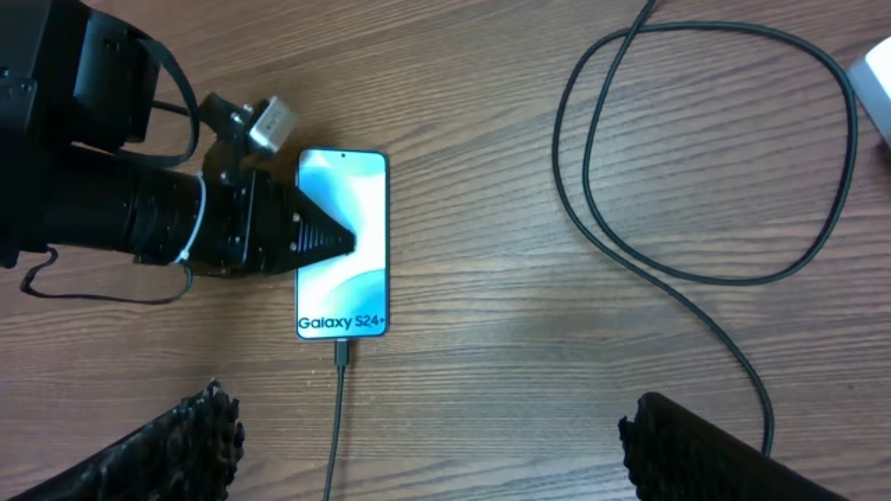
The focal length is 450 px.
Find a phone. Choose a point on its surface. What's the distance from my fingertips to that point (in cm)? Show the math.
Where the fingertips would meet: at (440, 414), depth: about 9.5 cm
Phone: at (341, 304), depth: about 37.0 cm
Forward = object depth - fingertip depth = 37.0 - 9.5 = 27.5 cm
Right of the fingertips: about -8.1 cm
Down from the fingertips: about 1.1 cm
Distance = sqrt(forward^2 + right^2 + down^2) = sqrt(27.5^2 + (-8.1)^2 + 1.1^2) = 28.7 cm
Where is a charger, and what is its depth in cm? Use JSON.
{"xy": [868, 71], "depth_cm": 29.3}
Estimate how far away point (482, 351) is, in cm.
37.1
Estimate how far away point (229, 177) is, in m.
0.301
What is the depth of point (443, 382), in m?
0.378
